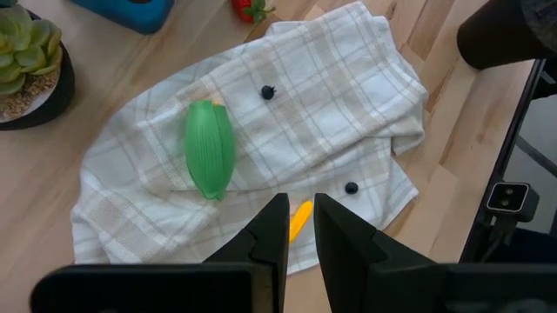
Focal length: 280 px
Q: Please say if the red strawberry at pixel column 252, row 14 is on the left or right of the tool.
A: Left.
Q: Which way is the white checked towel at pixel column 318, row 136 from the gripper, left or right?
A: Hmm, right.
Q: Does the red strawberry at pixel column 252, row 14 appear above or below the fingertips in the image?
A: In the image, the red strawberry at pixel column 252, row 14 is above the fingertips.
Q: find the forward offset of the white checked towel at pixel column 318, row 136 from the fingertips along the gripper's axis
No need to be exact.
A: 219 millimeters.
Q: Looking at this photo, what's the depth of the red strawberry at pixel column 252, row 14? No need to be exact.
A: Around 319 millimeters.
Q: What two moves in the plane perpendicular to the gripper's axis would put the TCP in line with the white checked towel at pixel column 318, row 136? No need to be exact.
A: It's 33 millimeters right and 31 millimeters down.
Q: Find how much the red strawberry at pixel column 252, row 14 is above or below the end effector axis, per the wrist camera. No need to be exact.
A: 101 millimeters up relative to the gripper axis.
